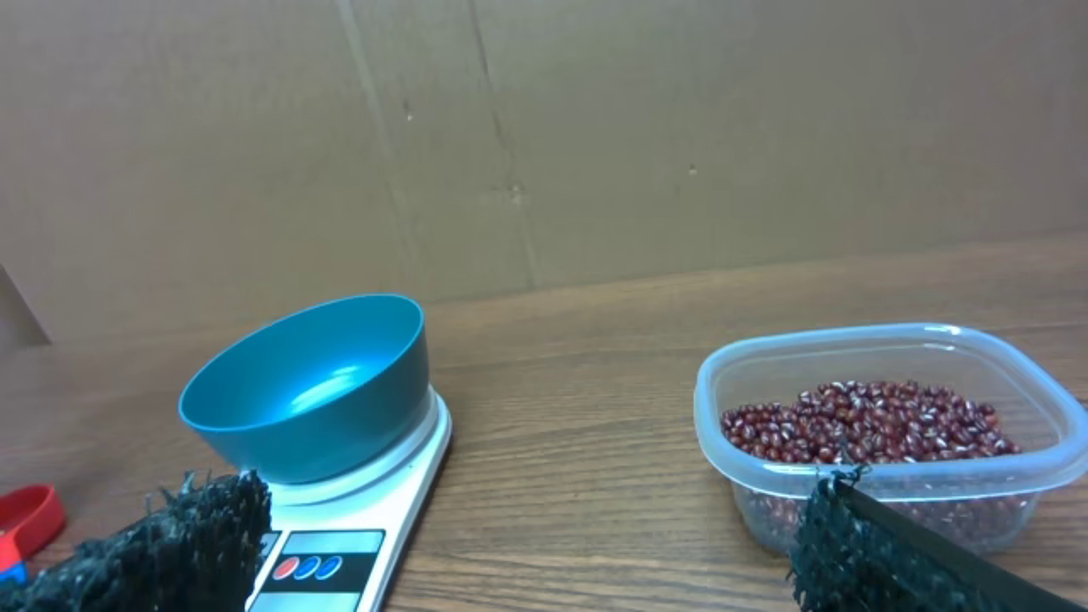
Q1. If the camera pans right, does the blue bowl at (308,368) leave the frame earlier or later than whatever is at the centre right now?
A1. Earlier

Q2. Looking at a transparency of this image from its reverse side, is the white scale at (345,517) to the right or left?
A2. Right

